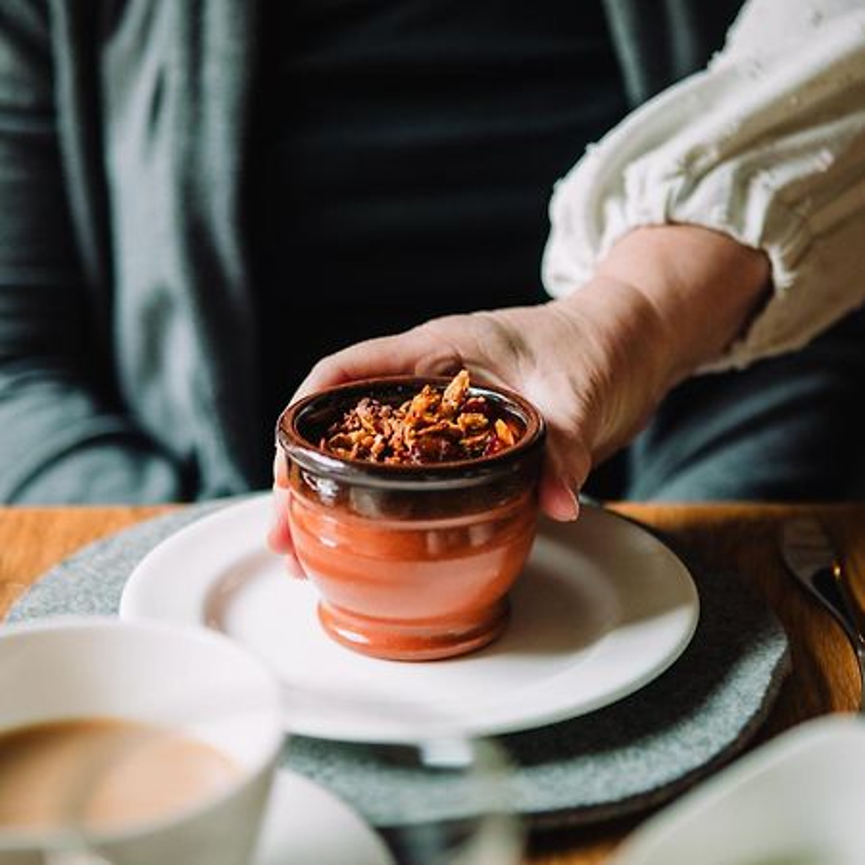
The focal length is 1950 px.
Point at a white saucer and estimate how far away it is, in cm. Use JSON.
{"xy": [500, 687], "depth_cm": 60.0}
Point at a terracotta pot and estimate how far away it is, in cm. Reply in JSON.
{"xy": [410, 529], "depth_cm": 59.1}
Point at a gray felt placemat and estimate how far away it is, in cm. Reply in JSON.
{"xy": [546, 756], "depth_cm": 56.9}
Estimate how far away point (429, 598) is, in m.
0.604
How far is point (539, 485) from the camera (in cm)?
62.5
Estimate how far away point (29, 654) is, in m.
0.507
